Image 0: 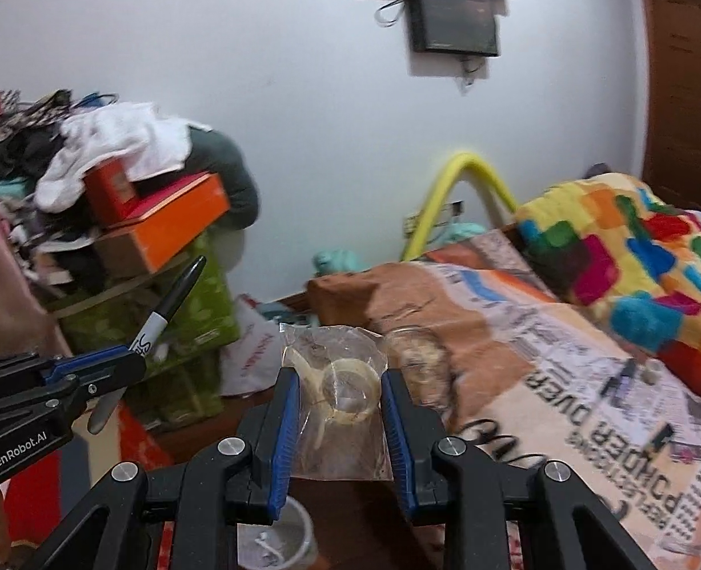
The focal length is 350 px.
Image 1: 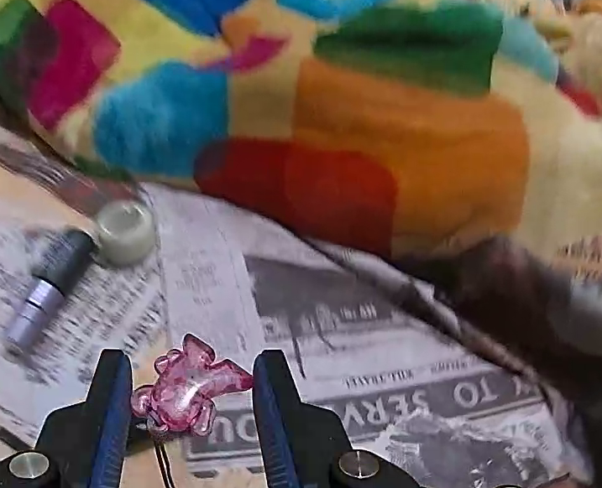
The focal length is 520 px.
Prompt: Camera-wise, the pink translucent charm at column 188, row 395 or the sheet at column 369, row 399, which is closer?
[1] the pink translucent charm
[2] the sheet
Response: [1]

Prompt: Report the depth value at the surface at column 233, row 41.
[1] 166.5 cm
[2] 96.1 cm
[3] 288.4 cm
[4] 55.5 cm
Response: [4]

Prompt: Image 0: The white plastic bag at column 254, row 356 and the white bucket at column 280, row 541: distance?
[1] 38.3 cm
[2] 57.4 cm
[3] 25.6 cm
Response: [2]

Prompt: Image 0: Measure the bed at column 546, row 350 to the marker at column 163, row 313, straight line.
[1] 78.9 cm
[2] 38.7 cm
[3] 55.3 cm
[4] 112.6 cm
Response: [3]

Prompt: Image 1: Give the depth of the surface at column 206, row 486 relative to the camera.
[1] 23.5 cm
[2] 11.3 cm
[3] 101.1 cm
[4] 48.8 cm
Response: [1]

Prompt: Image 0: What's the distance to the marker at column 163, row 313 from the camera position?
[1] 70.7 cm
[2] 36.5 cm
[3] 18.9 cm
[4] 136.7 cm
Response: [3]

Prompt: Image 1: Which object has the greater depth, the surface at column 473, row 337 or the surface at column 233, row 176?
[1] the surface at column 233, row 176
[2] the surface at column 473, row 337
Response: [1]

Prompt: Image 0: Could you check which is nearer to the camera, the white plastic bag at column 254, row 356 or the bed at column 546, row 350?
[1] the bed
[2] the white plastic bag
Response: [1]

